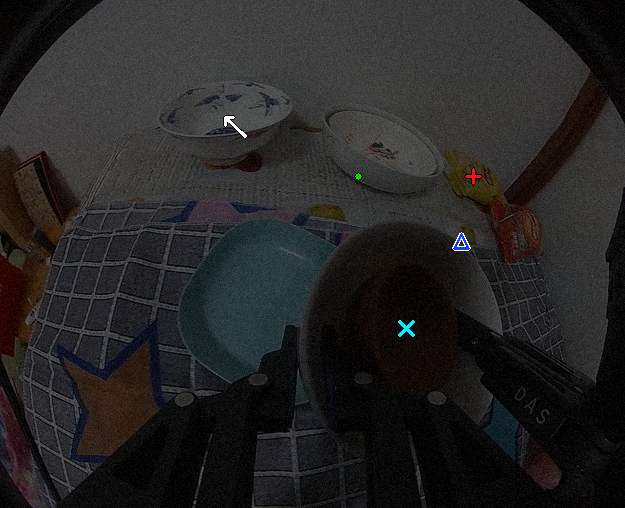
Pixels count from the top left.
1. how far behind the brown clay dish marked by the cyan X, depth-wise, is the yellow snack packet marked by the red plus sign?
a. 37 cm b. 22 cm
b.
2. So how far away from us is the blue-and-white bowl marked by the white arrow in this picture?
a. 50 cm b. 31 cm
b.
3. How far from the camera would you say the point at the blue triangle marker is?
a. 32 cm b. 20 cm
a.
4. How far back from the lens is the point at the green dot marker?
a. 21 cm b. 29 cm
b.
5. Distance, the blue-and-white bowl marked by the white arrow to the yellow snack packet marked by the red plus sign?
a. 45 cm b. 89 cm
a.
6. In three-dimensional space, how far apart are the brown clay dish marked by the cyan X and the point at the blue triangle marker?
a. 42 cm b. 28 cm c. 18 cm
b.
